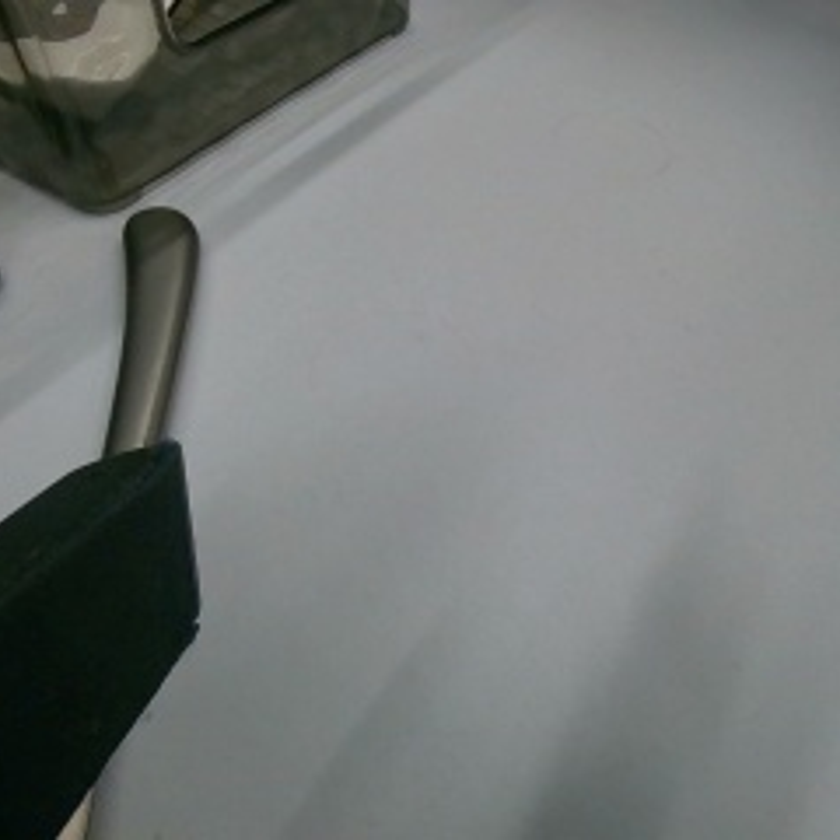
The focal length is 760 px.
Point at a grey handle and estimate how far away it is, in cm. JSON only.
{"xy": [152, 327], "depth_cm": 17.6}
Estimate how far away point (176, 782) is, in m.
0.123
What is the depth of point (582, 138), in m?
0.252
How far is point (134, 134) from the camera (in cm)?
19.8
